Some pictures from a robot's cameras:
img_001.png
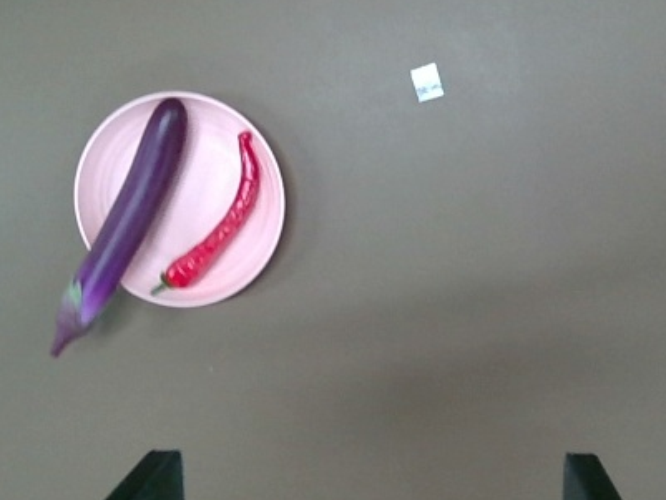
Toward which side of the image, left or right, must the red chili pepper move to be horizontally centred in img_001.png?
right
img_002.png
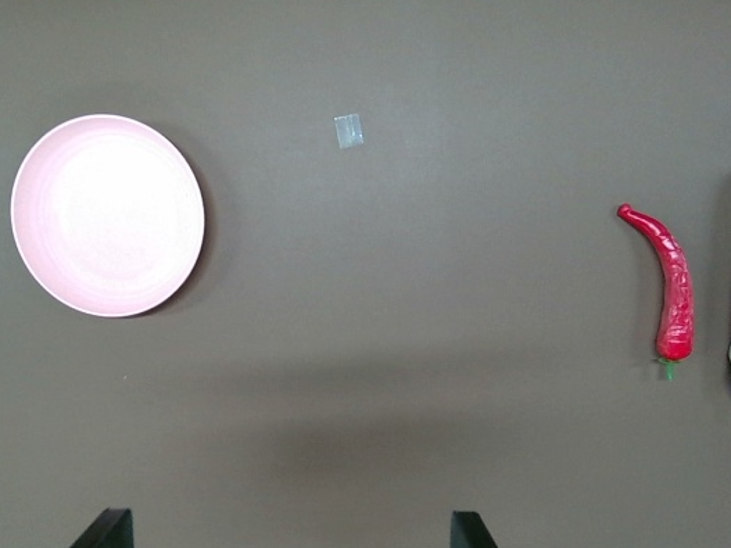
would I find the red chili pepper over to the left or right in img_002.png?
right
